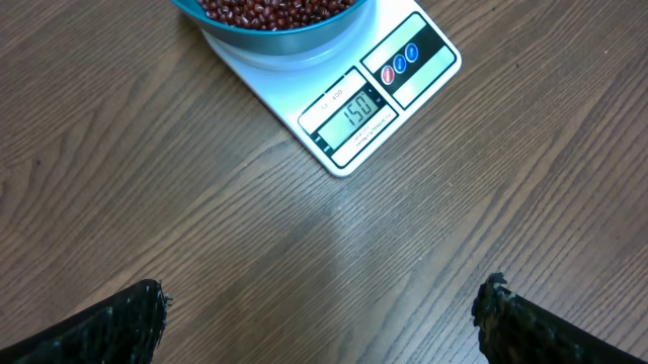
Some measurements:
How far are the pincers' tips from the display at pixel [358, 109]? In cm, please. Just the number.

19.9

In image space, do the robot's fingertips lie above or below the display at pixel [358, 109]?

below

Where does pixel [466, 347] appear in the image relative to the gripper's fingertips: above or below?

below

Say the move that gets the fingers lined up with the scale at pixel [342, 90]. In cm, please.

right: 1.2, then up: 2.2

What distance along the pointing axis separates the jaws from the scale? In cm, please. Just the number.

20.2

